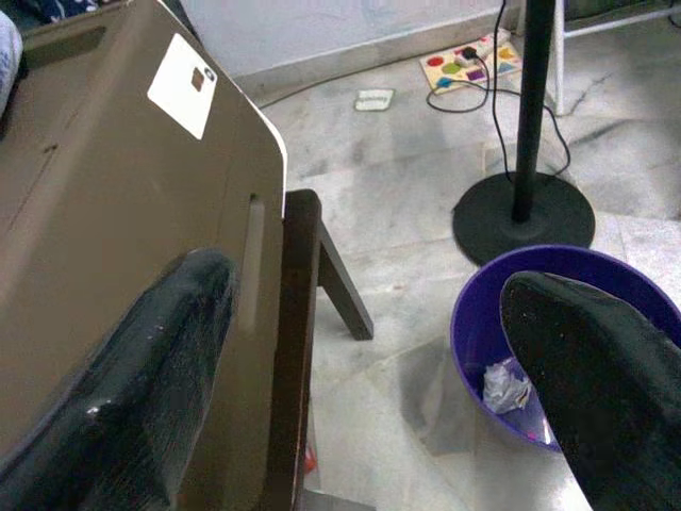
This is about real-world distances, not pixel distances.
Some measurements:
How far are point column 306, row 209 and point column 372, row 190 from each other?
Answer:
56 cm
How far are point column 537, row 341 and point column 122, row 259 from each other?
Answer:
22 cm
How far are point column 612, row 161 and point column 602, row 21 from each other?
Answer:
53 cm
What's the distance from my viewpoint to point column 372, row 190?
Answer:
109 cm
